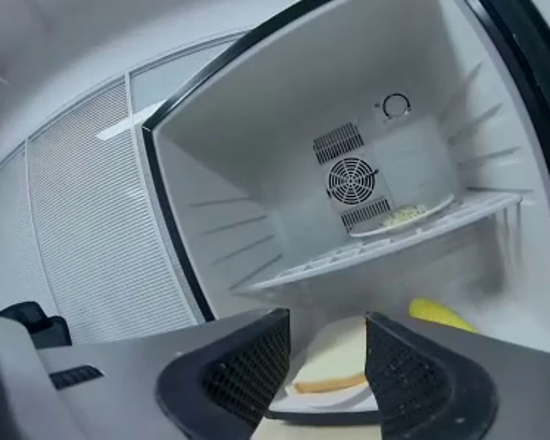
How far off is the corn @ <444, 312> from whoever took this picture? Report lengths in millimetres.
218 millimetres.
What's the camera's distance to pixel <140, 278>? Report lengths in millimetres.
1341 millimetres.
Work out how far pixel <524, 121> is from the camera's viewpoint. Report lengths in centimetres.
9.0 centimetres.
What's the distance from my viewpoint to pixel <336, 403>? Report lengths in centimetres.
22.5 centimetres.
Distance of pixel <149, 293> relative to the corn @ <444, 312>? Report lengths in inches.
60.6 inches.
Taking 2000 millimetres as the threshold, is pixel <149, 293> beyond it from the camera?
No.
